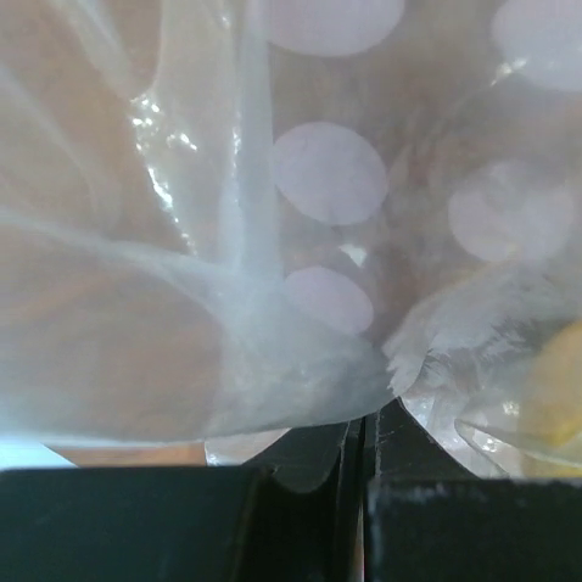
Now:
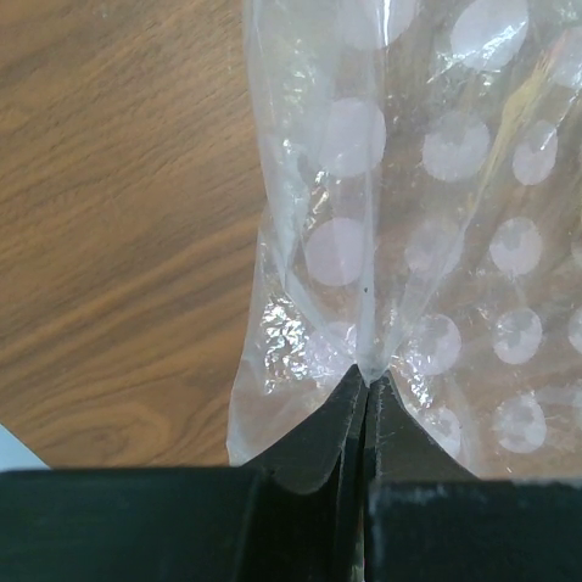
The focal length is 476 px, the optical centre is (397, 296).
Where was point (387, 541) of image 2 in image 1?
on the gripper
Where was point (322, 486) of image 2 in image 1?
on the gripper
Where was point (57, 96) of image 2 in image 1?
out of view
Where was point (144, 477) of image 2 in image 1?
on the gripper
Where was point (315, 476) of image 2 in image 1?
on the gripper
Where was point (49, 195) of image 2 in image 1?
out of view
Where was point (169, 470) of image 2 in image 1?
on the gripper
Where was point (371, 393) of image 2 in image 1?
on the gripper
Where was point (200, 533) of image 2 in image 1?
on the gripper
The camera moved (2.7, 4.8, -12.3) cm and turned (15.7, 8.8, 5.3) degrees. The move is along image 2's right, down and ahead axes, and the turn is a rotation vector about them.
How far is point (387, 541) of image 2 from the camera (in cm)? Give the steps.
Same point in image 1: it moves with the camera, so can't triangulate
Estimated depth ≈ 3.1 cm
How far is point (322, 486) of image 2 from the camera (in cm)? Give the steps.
Same point in image 1: it moves with the camera, so can't triangulate
Estimated depth ≈ 6.3 cm
